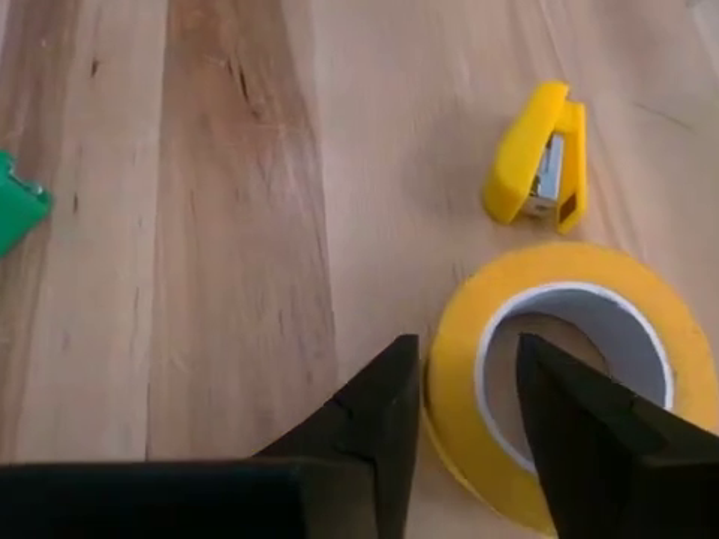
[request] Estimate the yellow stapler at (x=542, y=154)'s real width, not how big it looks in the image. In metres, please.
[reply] It measures about 0.024 metres.
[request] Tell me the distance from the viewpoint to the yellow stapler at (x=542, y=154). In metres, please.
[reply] It's roughly 0.130 metres from the lens.
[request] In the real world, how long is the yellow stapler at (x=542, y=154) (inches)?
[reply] 1.5 inches.
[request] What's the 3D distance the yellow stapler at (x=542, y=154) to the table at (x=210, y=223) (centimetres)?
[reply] Best guess: 9.0 centimetres.
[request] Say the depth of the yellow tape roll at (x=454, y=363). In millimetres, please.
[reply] 98 millimetres, roughly.
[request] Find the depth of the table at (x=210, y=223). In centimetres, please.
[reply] About 12.7 centimetres.
